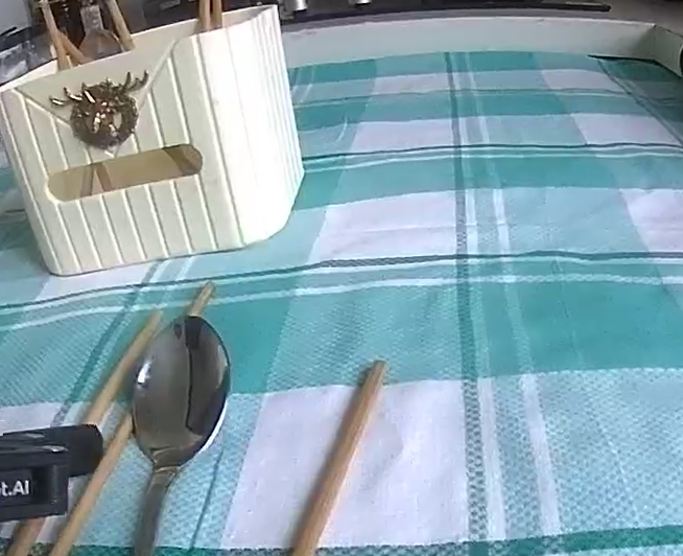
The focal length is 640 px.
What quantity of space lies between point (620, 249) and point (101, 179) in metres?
0.284

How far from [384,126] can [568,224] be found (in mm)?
231

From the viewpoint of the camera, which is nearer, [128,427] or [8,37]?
[128,427]

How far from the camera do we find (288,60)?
768 millimetres

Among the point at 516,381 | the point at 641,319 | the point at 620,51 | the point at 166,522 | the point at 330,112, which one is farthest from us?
the point at 620,51

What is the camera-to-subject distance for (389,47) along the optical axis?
29.56 inches

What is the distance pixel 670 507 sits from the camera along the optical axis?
0.171 metres

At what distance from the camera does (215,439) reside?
23.1 centimetres

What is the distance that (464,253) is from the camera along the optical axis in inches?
12.81

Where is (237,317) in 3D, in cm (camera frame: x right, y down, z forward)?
(-4.9, 1.8, 30.3)

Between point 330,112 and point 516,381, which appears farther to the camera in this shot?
point 330,112

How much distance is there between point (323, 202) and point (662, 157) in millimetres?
246

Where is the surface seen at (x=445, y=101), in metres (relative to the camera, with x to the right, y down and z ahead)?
(0.093, -0.169, 0.586)

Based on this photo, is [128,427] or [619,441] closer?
[619,441]

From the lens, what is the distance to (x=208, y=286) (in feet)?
1.070

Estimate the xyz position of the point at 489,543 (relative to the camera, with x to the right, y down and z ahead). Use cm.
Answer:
(4.4, 7.7, 17.3)

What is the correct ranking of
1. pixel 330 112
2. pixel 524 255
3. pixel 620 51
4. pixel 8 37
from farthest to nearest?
pixel 8 37
pixel 620 51
pixel 330 112
pixel 524 255

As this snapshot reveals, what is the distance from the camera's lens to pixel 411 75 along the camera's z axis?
2.230ft

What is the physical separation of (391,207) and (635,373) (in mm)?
193

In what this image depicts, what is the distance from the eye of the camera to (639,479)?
0.182m

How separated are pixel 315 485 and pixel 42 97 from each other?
10.34 inches

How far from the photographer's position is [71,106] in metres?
0.324

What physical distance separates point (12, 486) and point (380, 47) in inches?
27.46
